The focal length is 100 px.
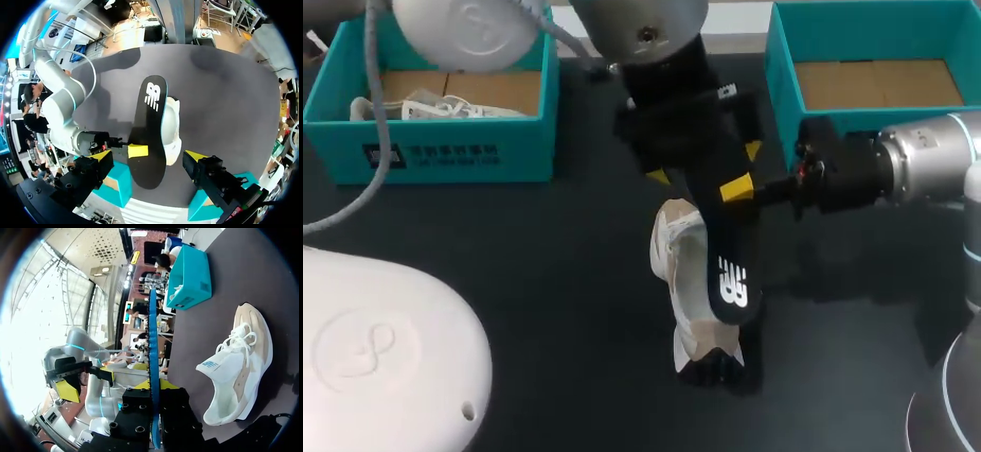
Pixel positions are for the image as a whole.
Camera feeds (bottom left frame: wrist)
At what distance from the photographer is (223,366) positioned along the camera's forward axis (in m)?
0.114

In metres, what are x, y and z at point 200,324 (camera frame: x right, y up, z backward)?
(0.223, 0.092, -0.451)

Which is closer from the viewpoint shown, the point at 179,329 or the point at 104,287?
the point at 179,329

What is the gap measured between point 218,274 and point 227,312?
0.601ft

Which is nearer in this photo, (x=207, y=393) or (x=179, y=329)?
(x=207, y=393)

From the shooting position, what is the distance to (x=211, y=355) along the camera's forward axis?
34.2cm

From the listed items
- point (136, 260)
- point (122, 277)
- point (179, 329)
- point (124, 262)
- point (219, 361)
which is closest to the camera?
point (219, 361)

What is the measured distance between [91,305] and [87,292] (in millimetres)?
836

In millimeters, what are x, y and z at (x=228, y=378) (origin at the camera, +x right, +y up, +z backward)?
(101, -51, -103)

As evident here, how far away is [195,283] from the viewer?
1.085ft

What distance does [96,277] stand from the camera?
4.313m

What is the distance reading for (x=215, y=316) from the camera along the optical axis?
333 mm

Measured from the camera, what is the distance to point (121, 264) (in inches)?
180.14

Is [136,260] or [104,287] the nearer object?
[136,260]

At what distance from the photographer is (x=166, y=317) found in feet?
8.838

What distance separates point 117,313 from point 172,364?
647.4 centimetres

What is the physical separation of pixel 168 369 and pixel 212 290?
32.65 inches

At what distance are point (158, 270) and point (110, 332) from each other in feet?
16.125

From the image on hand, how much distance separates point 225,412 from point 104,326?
6.842 m

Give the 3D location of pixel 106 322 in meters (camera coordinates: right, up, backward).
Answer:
(-3.314, 1.349, -5.862)

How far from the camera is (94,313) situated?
5186 millimetres

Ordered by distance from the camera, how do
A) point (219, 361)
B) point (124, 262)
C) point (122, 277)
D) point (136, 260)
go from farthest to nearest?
point (122, 277) > point (124, 262) > point (136, 260) > point (219, 361)

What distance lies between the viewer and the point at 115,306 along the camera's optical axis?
6.013 meters
